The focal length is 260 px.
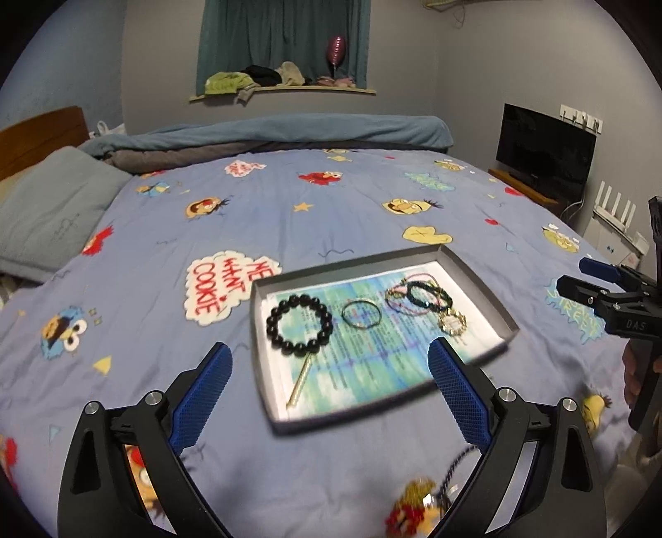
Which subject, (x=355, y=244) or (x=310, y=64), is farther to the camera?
(x=310, y=64)

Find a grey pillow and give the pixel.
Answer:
[46, 211]

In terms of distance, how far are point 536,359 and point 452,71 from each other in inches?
98.54

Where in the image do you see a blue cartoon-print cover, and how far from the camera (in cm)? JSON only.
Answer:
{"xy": [290, 215], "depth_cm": 52.3}

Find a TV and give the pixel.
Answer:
[544, 145]

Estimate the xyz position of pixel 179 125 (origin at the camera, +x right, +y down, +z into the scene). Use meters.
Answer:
(-0.819, -0.801, 1.029)

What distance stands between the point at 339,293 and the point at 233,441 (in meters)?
0.227

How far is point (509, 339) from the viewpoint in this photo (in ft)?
0.793

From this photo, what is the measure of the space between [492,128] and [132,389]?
2212 millimetres

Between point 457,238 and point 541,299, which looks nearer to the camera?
point 541,299

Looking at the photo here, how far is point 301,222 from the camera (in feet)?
1.640

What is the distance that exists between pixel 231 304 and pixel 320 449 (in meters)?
0.213

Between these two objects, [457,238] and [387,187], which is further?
[387,187]

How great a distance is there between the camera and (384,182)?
0.694m

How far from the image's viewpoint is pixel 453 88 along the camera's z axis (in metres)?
1.650

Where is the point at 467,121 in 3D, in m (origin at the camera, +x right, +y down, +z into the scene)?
(1.143, -1.277, 1.630)

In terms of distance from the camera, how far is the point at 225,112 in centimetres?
167.8

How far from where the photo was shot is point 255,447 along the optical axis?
0.186 metres

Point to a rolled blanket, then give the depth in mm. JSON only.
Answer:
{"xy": [269, 135], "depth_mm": 942}

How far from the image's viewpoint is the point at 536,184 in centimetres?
110.9

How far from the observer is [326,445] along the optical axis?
0.630ft

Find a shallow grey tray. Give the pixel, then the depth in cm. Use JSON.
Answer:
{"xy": [480, 286], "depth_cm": 31.1}

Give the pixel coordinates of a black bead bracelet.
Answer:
(299, 325)
